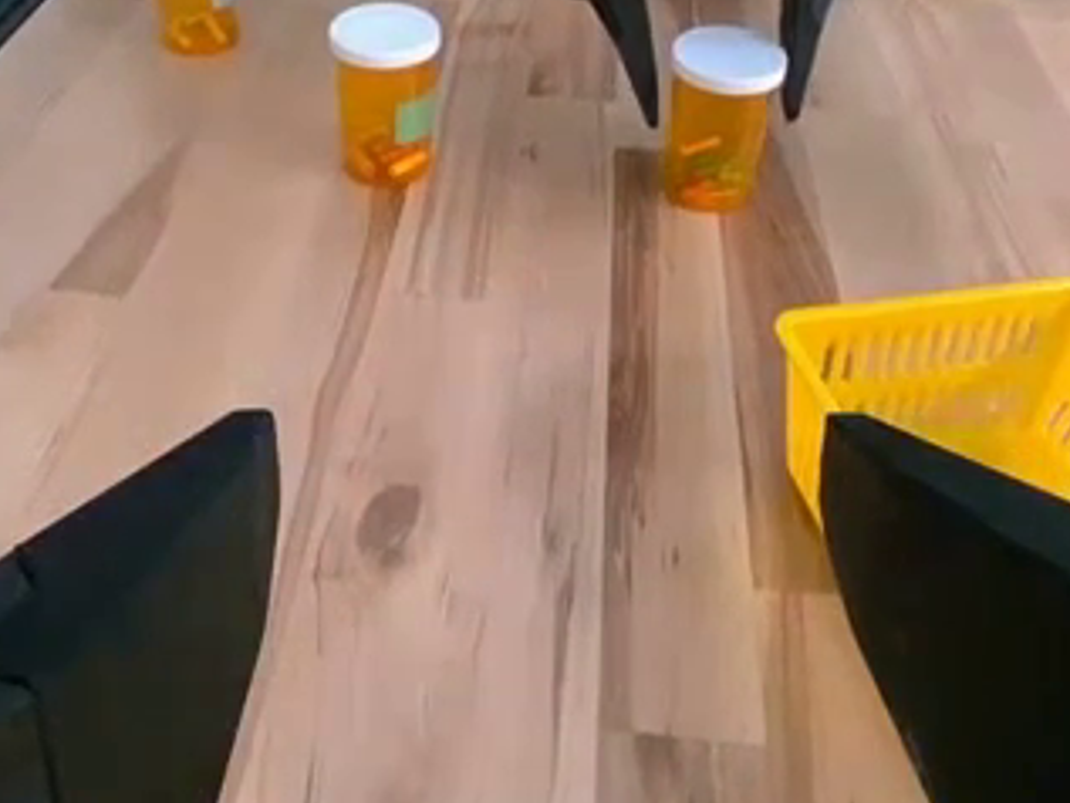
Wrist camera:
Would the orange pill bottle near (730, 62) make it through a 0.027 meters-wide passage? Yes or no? no
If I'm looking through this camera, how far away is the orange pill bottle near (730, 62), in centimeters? 43.2 centimeters
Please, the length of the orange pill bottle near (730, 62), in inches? 3.0 inches
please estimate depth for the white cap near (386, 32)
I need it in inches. 17.5 inches
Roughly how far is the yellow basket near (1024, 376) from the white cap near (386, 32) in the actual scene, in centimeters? 26.5 centimeters
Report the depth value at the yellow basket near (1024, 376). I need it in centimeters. 35.1 centimeters
